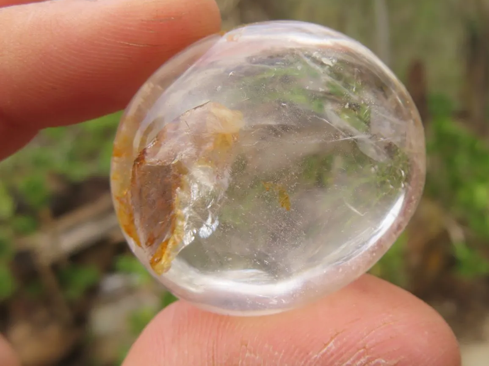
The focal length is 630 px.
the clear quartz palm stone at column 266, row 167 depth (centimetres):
7.0
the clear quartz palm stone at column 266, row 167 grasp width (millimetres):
36
